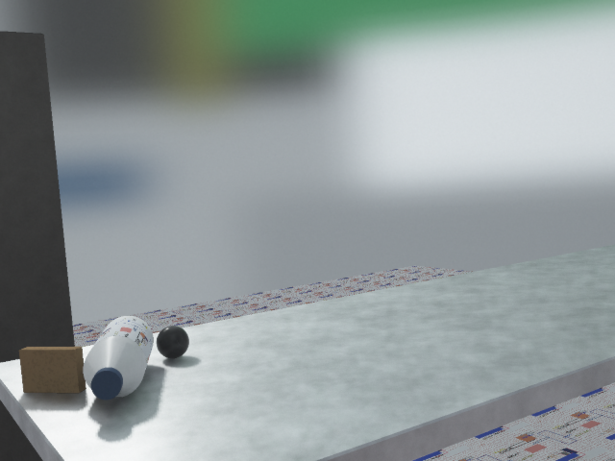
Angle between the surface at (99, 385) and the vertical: 0°
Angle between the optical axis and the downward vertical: 86°
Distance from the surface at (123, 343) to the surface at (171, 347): 5.7 inches
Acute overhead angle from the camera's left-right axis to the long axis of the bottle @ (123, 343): 81°
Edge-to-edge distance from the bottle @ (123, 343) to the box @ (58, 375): 0.3 inches
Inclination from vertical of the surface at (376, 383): 90°
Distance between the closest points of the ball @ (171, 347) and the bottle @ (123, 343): 0.2 inches
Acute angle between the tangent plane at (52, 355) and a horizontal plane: 89°
